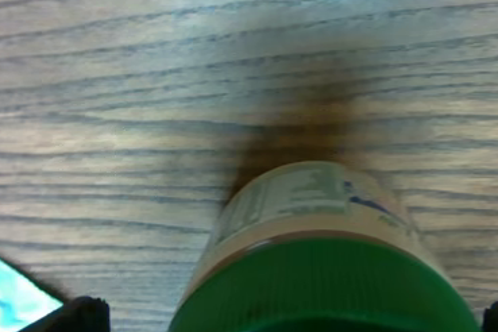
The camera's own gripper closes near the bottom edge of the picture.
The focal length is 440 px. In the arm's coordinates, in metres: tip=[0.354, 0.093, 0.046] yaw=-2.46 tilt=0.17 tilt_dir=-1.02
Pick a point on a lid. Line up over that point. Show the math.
Lid: at (325, 323)
Going straight down, the gripper lands at: (294, 225)
Error right in the picture ≈ 0.004 m
Error up in the picture ≈ 0.018 m (measured parallel to the ground, though from here the point appears below the landing spot)
Picture right, in the arm's axes = (cos(yaw), sin(yaw)) = (cos(-2.46), sin(-2.46)) = (-0.777, -0.630)
Picture up, in the arm's axes = (-sin(yaw), cos(yaw)) = (0.630, -0.777)
Move = error right · picture right + error up · picture up = 0.004 · (-0.777, -0.630) + 0.018 · (0.630, -0.777) = (0.008, -0.017) m
New position = tip + move = (0.354, 0.093) + (0.008, -0.017) = (0.362, 0.076) m
Length of the move = √(0.008² + (-0.017)²) = 0.019 m
Already lined up (within 0.02 m)? 0.019 < 0.02, so yes
